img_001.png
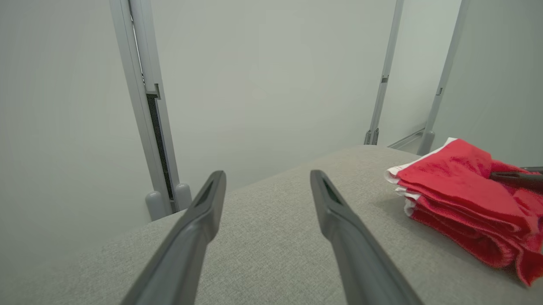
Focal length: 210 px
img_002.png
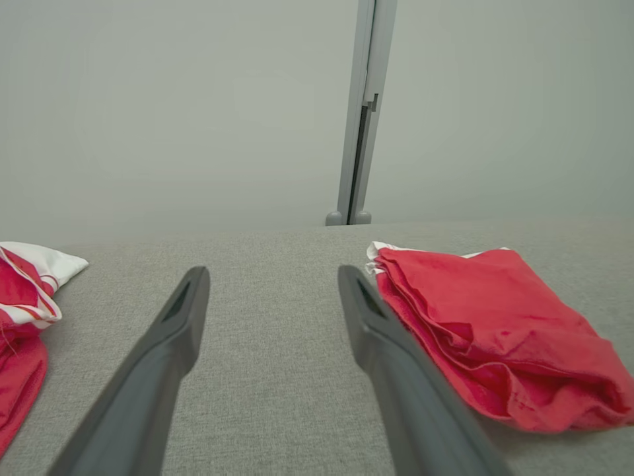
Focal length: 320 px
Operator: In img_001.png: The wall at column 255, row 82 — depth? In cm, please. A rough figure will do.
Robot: 63 centimeters
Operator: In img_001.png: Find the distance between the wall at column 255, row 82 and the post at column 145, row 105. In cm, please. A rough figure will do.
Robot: 30 centimeters
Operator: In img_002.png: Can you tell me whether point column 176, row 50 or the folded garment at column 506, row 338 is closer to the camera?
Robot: The folded garment at column 506, row 338
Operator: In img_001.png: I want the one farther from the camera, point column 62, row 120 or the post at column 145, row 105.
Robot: The post at column 145, row 105
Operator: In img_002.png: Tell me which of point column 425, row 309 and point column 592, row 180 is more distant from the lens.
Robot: Point column 592, row 180
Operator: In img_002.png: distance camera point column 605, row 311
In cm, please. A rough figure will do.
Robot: 33 centimeters
